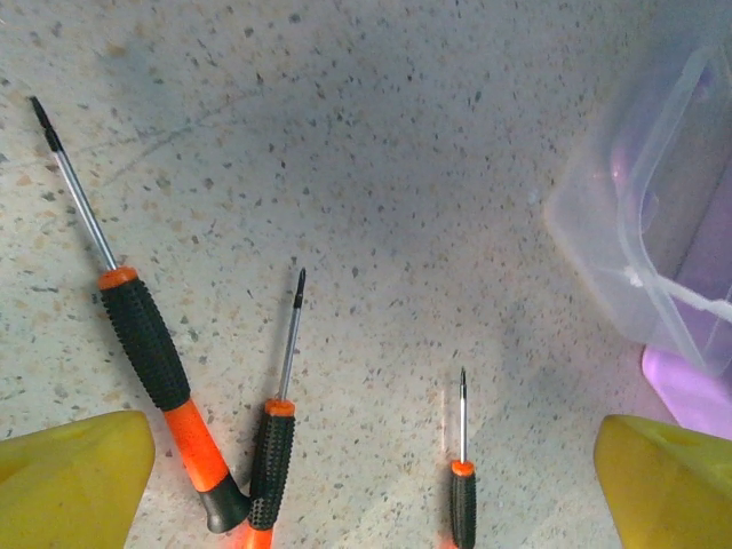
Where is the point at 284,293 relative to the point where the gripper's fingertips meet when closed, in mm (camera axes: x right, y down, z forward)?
(-32, -27, 75)

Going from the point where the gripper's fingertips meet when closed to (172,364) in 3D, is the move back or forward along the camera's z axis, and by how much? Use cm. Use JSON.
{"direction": "forward", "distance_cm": 4.5}

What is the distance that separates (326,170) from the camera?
6.78 inches

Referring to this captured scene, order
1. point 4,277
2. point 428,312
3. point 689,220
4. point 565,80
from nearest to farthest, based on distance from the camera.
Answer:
point 4,277, point 428,312, point 565,80, point 689,220

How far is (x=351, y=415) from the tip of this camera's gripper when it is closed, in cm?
10.2

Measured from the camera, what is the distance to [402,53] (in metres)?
0.185

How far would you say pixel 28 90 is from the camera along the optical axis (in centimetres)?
12.0

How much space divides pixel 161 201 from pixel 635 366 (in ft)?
1.089

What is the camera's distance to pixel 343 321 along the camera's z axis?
184mm

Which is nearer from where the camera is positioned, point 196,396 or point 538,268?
point 196,396

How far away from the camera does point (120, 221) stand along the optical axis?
0.446 ft

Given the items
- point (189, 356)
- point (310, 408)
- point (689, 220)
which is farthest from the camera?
point (689, 220)

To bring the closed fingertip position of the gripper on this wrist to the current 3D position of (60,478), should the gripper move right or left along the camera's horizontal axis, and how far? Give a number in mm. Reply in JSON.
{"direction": "left", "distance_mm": 48}

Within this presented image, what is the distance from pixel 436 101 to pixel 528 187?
0.075m

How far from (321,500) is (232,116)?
15.6cm

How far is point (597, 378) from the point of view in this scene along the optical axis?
297mm

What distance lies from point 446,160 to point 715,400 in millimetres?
248

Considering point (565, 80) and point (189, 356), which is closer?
point (189, 356)

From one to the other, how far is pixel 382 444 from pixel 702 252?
0.986 feet

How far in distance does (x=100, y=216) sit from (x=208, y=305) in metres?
0.043

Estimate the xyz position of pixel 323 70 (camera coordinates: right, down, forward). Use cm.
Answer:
(-1.6, -7.7, 16.7)

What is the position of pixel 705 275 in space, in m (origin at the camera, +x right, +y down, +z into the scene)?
(0.251, 0.001, 0.326)

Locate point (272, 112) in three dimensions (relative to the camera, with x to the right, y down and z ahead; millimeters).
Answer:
(-33, -57, 158)

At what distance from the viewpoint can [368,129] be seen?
7.10 inches

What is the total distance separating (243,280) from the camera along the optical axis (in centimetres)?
15.9

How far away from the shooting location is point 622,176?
267mm
